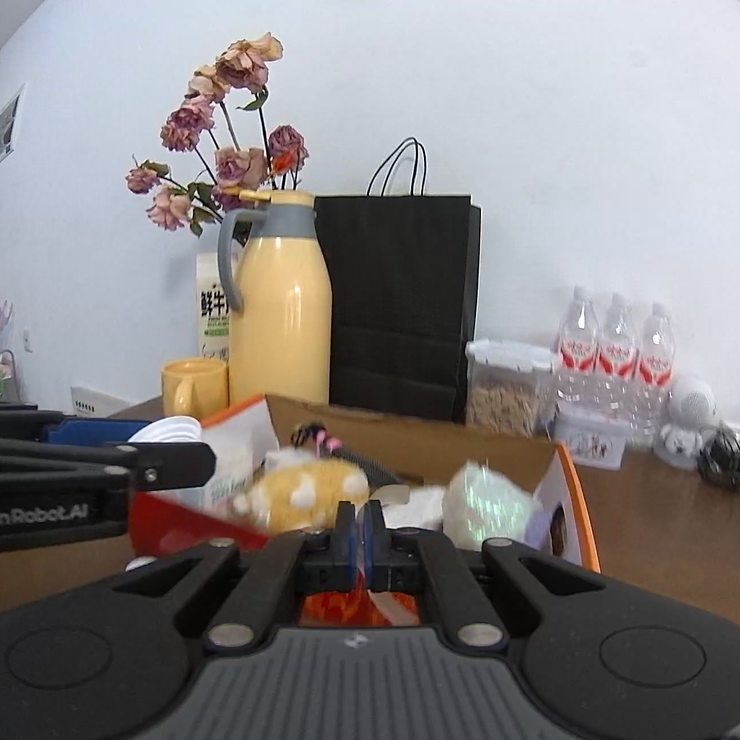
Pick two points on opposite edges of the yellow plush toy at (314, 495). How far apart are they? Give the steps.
True size ≈ 10.5 cm
Endpoints: (236, 511), (367, 485)
Apparent size = √((367 − 236)² + (511 − 485)²) = 134 px
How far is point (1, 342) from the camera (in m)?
1.39
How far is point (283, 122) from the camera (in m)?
0.66
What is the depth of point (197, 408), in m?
0.52
